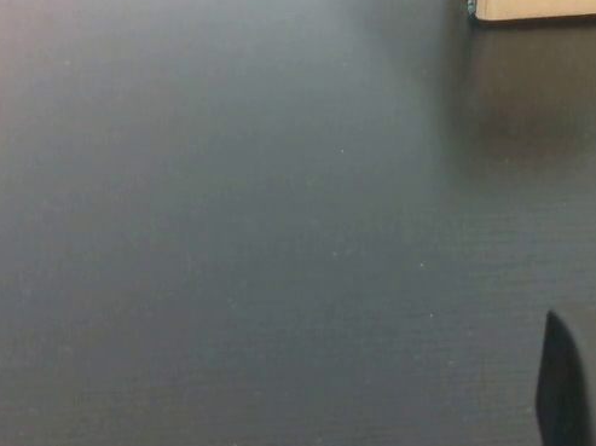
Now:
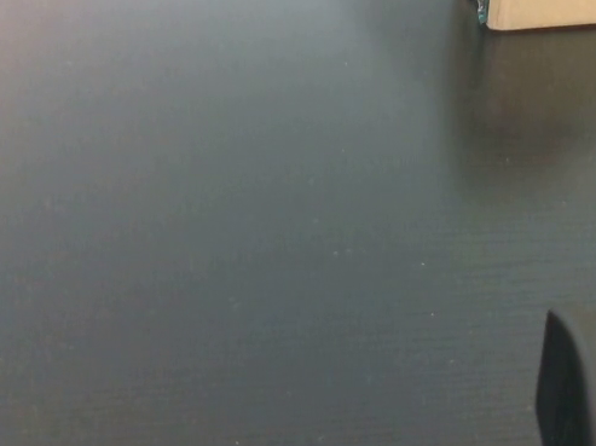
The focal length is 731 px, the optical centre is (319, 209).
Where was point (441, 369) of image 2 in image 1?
[441, 370]
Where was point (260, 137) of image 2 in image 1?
[258, 137]
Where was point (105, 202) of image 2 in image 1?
[103, 202]
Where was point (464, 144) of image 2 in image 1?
[463, 144]
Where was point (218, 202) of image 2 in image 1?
[216, 202]
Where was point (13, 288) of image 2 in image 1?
[10, 289]
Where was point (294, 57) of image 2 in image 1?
[292, 56]
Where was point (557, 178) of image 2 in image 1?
[556, 178]
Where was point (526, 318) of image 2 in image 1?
[525, 319]
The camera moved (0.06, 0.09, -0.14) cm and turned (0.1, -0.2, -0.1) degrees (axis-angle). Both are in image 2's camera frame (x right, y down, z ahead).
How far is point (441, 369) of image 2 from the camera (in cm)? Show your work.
In image 1: (441, 370)
Lens distortion: small
Without the rotation = (441, 370) rotated by (-0.1, 0.2, 0.1) degrees = (443, 372)
Shift in y = 372 - 369 = 3 px, too small to triangulate
Depth: about 28.9 cm
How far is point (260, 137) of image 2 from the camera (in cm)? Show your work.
In image 1: (258, 137)
Lens distortion: small
Without the rotation = (258, 137) rotated by (-0.1, 0.2, 0.1) degrees = (261, 138)
Shift in x = 261 - 260 = 1 px, too small to triangulate
Depth: about 41.3 cm
